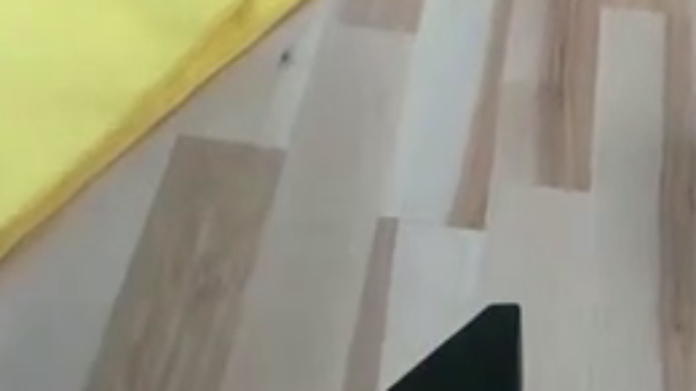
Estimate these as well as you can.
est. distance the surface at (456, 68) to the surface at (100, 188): 16.1 centimeters.
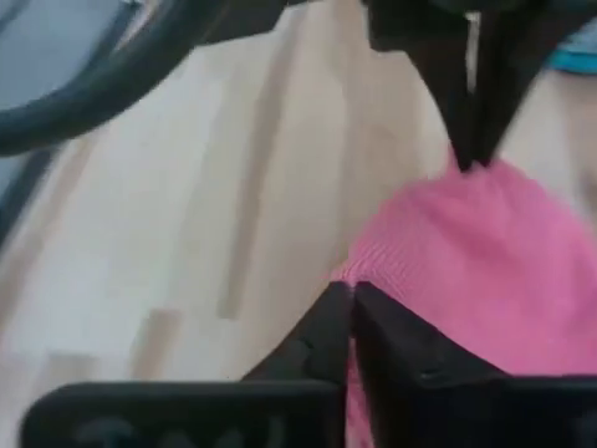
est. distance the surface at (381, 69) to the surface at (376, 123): 5.2 centimeters.
